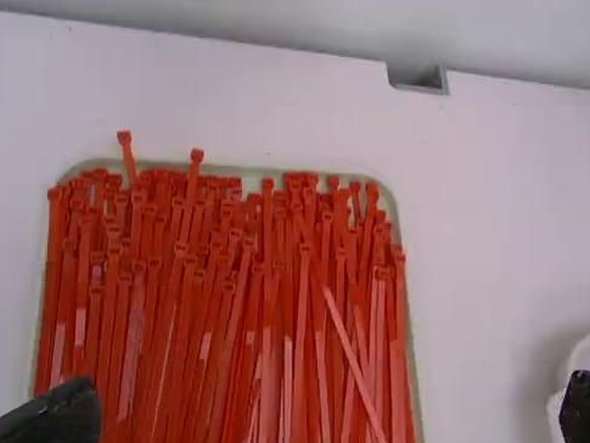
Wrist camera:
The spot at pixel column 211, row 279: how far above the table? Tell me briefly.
It's 16 mm up.
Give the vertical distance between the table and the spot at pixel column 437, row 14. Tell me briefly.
It's 51 mm up.
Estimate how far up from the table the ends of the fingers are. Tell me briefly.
The tips are 256 mm up.
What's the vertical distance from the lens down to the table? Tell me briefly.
The camera is at 352 mm.
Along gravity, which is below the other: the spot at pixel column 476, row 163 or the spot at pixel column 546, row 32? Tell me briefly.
The spot at pixel column 476, row 163 is lower.
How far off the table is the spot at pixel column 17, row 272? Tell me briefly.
Its height is 0 mm.
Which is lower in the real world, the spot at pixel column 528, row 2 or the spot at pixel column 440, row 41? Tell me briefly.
It's the spot at pixel column 440, row 41.
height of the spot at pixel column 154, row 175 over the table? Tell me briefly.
It's 15 mm up.
